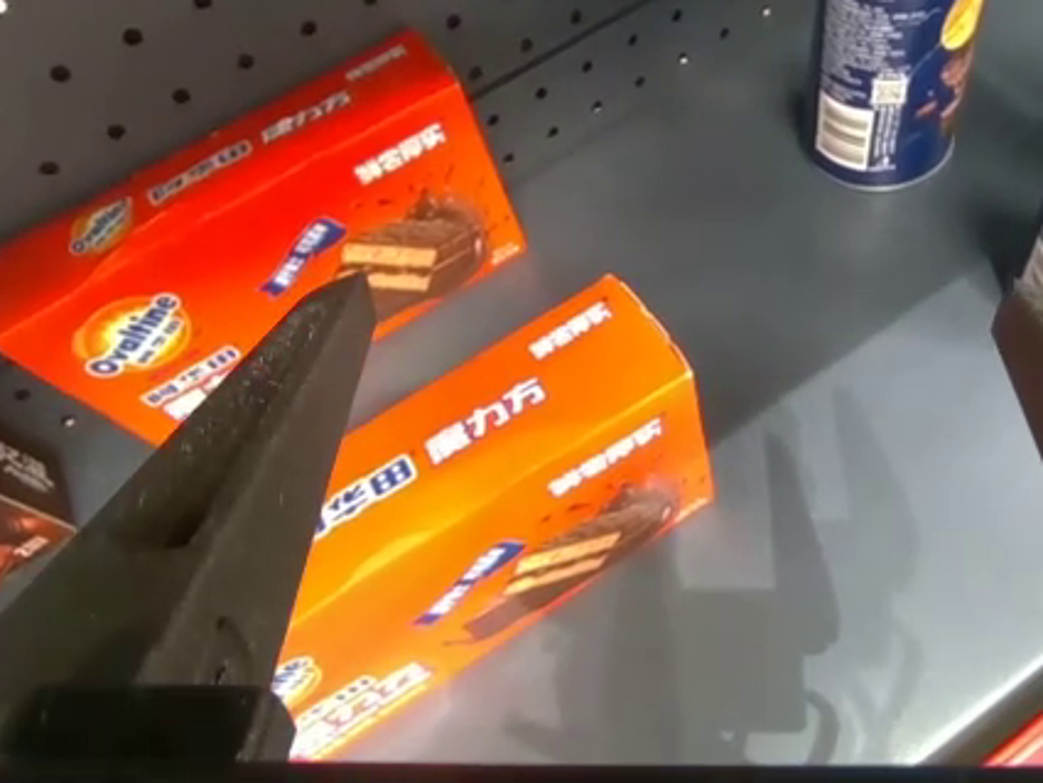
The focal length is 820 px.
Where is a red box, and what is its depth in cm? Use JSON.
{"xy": [339, 185], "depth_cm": 28.9}
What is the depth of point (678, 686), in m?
0.264
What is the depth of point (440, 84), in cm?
28.6
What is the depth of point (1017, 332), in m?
0.123
